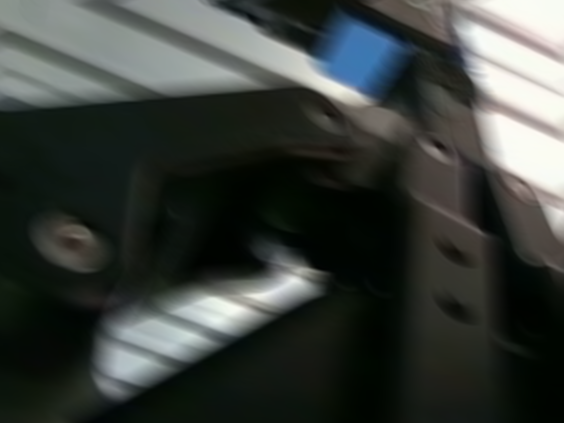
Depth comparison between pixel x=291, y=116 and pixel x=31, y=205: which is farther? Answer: pixel x=291, y=116
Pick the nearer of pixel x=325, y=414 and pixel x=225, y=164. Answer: pixel x=325, y=414
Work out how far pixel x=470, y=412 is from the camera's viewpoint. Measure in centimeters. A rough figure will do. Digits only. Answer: 7
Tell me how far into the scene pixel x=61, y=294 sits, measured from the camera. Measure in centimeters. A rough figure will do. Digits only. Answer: 7
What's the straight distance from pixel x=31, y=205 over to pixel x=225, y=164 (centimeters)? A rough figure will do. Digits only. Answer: 3
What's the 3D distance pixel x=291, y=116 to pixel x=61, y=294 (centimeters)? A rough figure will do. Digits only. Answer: 5
